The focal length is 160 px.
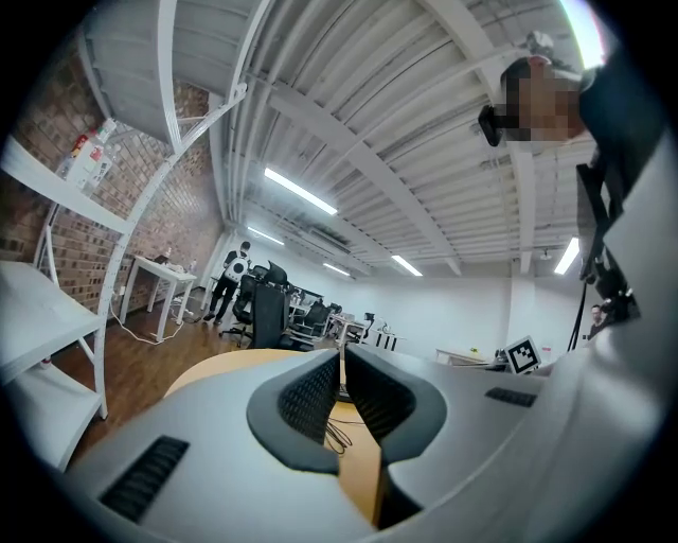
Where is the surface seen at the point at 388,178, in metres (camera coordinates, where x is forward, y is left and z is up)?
(1.903, -0.622, 1.218)

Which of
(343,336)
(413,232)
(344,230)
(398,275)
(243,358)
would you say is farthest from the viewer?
(398,275)

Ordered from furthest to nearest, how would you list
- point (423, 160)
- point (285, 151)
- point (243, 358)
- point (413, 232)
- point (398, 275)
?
point (398, 275) > point (413, 232) > point (285, 151) > point (423, 160) > point (243, 358)

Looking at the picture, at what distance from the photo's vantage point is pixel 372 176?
180.4 centimetres

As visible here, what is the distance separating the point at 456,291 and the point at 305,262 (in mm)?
4249

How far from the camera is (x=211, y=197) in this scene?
2356 mm

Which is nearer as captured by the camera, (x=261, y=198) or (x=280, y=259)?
(x=261, y=198)

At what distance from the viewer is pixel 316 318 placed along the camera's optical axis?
116.91 inches

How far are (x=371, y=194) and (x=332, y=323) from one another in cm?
401.1

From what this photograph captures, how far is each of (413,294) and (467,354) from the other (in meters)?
2.19

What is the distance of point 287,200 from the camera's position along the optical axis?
9.951 feet

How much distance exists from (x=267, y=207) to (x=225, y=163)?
172.9 cm

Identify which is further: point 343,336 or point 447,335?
point 343,336

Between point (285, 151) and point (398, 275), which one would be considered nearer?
point (285, 151)

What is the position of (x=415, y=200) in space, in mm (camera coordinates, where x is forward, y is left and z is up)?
(2217, -1146, 1073)

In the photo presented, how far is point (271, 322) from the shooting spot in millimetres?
1253

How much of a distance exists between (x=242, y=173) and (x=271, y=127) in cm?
96.4

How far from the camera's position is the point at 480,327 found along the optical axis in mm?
2795

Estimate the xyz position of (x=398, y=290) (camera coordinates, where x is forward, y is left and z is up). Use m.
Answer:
(4.695, -1.755, -0.593)

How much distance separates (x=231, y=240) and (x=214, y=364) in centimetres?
485.7

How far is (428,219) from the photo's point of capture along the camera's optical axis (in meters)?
2.45

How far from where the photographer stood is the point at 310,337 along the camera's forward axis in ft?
5.44

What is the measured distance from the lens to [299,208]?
3189 millimetres
